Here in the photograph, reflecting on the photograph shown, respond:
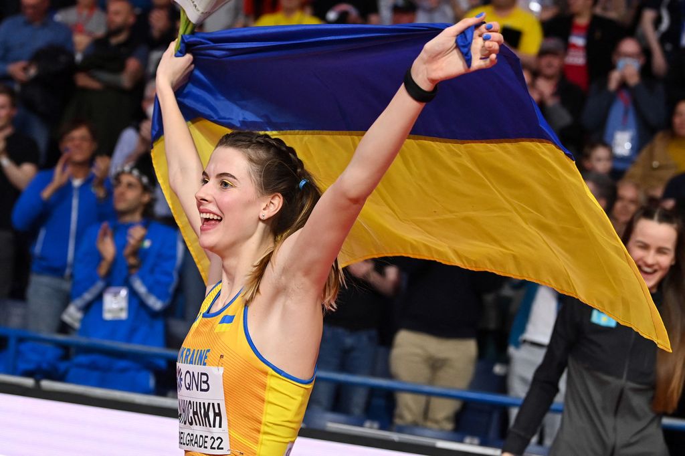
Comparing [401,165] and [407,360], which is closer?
[401,165]

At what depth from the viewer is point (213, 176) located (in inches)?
213

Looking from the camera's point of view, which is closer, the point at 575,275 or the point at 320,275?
the point at 320,275

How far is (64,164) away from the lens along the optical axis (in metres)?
13.9

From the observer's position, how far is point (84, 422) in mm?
7543

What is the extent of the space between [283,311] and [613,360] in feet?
8.09

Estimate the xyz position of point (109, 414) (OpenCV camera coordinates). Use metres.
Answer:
(-1.01, 0.81, 7.86)

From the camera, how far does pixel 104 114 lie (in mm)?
15633

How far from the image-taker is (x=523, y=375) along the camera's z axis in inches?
448

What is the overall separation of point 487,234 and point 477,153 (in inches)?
11.5

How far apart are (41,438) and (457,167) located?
1993 mm

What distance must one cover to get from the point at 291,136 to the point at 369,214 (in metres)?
0.53

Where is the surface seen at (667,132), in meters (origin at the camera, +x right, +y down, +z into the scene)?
(2.42, -0.71, 13.48)

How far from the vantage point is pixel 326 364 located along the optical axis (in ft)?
39.0

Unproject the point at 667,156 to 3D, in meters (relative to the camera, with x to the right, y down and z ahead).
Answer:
(2.40, -0.53, 13.41)

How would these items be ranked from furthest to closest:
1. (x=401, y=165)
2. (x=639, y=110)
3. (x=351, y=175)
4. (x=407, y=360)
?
(x=639, y=110)
(x=407, y=360)
(x=401, y=165)
(x=351, y=175)

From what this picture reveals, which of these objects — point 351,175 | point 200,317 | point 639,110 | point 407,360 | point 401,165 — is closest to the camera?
point 351,175

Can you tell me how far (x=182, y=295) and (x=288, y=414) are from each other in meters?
8.73

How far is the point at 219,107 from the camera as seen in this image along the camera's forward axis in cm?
705

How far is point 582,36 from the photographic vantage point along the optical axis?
15.0 m

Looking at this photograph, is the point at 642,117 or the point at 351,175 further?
the point at 642,117

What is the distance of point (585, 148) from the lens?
519 inches

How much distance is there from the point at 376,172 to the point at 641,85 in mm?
9998
